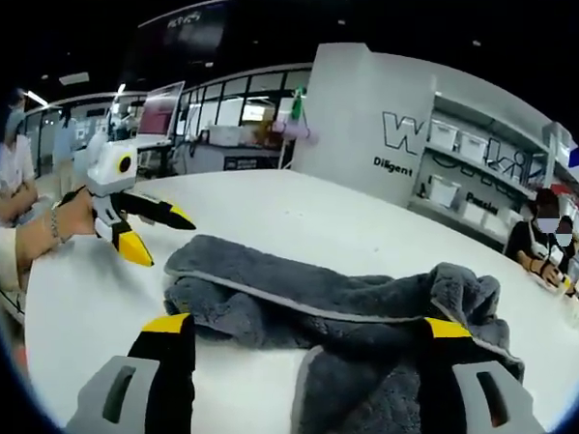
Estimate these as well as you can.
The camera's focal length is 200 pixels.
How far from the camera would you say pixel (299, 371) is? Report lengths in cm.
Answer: 14
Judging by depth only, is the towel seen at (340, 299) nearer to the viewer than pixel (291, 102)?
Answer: Yes
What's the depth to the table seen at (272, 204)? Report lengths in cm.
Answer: 56
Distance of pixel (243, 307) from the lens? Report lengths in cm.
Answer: 16
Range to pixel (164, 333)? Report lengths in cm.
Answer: 8
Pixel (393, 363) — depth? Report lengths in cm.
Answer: 14
